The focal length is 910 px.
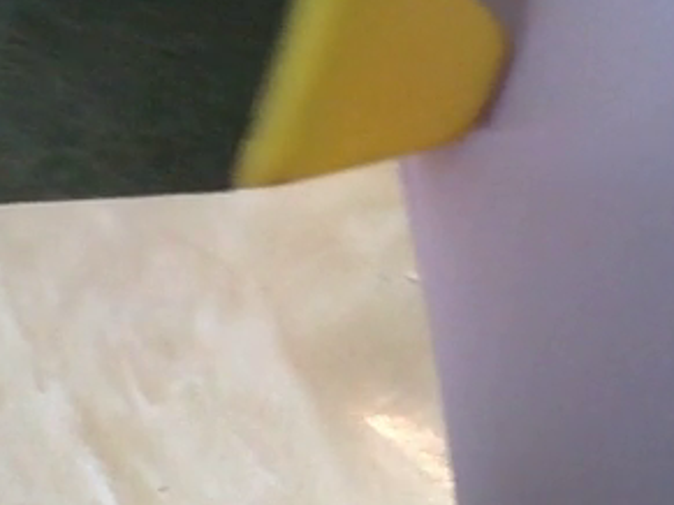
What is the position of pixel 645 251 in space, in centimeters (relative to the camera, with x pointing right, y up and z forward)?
(3.6, 0.0, 11.4)

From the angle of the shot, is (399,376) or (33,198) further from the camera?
(399,376)

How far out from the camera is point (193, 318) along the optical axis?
0.531 feet

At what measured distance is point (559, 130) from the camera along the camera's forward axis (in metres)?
0.12

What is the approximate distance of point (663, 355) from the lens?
112 mm

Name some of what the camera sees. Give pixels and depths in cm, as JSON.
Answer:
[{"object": "sheet", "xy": [656, 221], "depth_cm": 11.4}]

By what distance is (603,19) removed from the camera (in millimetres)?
118

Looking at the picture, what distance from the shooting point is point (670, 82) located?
113mm

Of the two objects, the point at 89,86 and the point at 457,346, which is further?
the point at 457,346

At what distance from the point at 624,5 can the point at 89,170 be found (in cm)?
6.7

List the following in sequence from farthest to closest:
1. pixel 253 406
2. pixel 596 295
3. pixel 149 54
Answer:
pixel 253 406
pixel 596 295
pixel 149 54

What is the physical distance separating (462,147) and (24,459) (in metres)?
0.12

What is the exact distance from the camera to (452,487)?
0.13 m

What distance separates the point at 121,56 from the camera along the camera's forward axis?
0.10m

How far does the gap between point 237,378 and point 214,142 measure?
0.212 ft

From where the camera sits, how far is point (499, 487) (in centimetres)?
12.4

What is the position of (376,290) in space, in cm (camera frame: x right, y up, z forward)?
(0.5, -0.6, 13.8)

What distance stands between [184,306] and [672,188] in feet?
0.28
